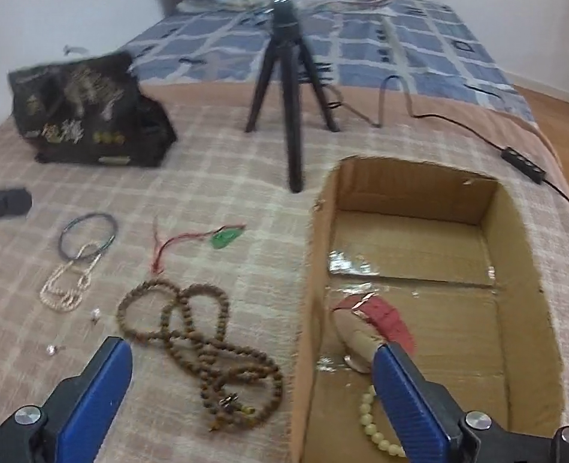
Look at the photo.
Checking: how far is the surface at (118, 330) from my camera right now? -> 280 millimetres, roughly.
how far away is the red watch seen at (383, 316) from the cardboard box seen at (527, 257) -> It comes to 140 millimetres.
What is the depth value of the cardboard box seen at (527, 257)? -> 248 millimetres, roughly.
